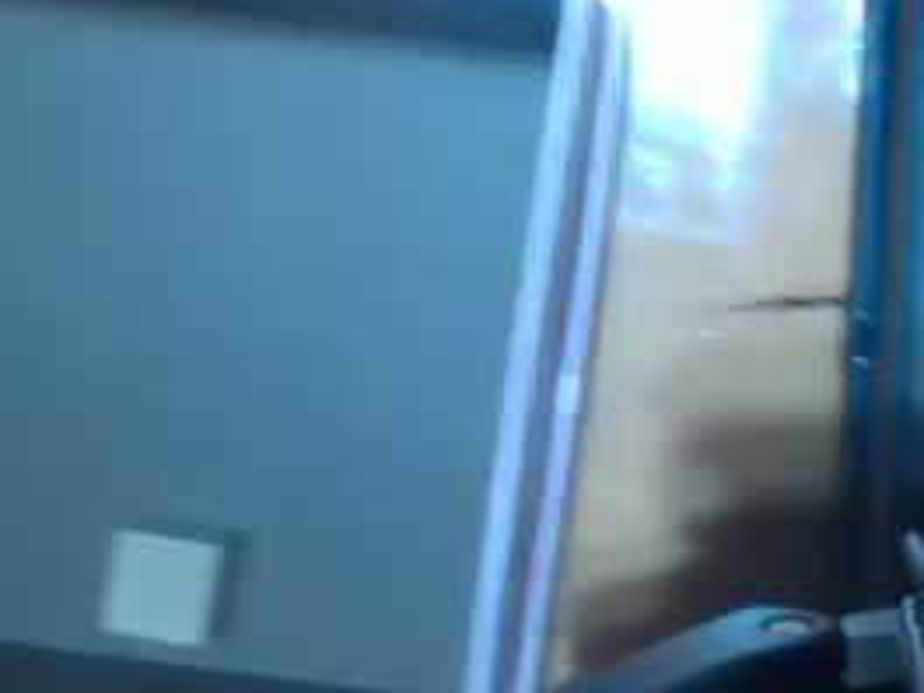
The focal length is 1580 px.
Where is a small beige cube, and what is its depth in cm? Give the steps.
Location: (169, 589)
Edge pixels: (107, 579), (217, 598)
Size in pixels = sqrt((217 - 107)^2 + (598 - 579)^2) = 112 px
Actual size ≈ 2.2 cm
Depth = focal length * actual size / size in pixels = 1580 * 2.2 / 112 = 31.0 cm
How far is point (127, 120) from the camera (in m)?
0.332
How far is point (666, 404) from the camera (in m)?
0.337
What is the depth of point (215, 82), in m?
0.332
